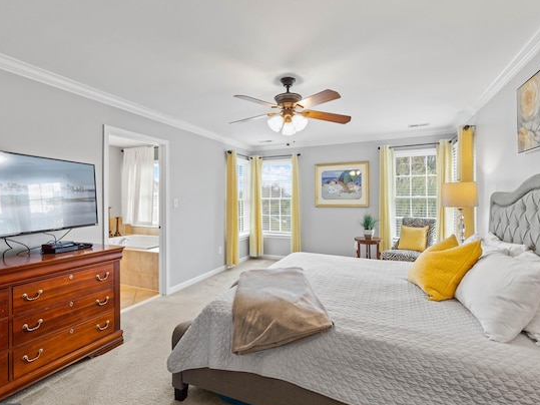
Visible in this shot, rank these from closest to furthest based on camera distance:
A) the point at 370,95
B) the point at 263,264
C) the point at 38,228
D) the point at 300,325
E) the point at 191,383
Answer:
the point at 300,325, the point at 191,383, the point at 38,228, the point at 370,95, the point at 263,264

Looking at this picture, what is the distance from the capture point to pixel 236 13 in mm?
1683

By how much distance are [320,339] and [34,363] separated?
2.05 metres

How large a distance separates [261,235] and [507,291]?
4791mm

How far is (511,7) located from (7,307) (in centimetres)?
371

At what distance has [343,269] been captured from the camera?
2.80 metres

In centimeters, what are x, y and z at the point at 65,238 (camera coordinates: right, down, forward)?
(-202, 34, 278)

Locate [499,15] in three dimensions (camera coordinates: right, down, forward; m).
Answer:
(1.44, -1.18, 1.77)

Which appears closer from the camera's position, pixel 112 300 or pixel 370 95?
pixel 112 300

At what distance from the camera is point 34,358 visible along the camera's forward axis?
6.73 ft

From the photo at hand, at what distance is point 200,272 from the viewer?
4.73m

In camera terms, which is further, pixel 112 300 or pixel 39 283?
pixel 112 300

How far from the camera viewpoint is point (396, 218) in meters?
5.22

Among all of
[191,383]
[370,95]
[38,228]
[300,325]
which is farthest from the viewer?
[370,95]

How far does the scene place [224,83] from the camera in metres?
2.75

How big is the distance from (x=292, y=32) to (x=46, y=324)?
9.05ft

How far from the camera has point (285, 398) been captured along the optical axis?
5.43ft

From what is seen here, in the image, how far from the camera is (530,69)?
2213 mm

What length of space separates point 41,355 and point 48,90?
2.25 metres

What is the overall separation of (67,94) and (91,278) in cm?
180

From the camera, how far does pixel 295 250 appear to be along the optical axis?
5.78 m

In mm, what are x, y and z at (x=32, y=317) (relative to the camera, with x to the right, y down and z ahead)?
(-1699, 814, 2035)

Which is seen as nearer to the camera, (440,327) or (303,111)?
(440,327)
